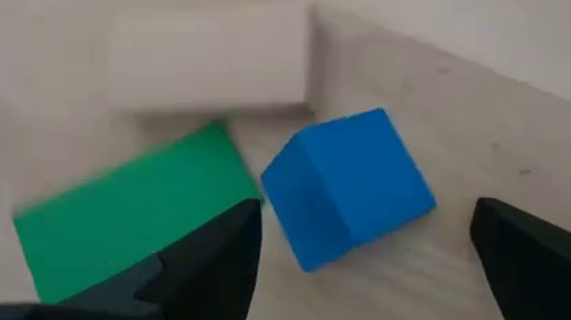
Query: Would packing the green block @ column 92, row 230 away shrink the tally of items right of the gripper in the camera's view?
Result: no
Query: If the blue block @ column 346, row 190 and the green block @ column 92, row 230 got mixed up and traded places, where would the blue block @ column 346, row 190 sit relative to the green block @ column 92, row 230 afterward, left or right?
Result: left
